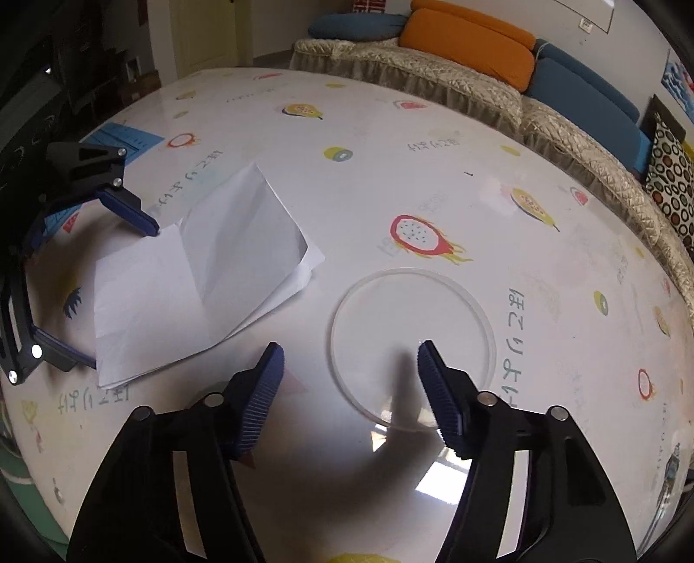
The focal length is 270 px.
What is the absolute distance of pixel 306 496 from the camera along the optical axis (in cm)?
9.0

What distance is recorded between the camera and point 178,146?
0.226 metres

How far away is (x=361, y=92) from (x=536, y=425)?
0.431 metres

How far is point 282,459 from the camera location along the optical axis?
0.322 feet

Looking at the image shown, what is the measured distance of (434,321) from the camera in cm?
14.2

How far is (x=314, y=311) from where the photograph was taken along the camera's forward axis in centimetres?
13.9

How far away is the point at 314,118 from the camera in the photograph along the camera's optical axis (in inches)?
10.38

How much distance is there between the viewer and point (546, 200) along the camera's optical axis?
0.759ft

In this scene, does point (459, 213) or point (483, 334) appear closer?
point (483, 334)

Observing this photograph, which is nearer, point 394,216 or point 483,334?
point 483,334

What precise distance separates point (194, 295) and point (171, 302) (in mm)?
16

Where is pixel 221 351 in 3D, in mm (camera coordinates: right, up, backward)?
(-66, -36, -122)

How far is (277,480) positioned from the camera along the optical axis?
92 millimetres

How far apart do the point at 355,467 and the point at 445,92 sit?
39.90 inches

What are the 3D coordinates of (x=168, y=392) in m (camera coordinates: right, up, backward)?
(-0.094, -0.057, -0.105)

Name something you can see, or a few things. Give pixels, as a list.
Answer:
- clear lid (412, 346)

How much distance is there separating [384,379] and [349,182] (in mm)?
147

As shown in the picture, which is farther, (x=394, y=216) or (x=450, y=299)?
(x=394, y=216)
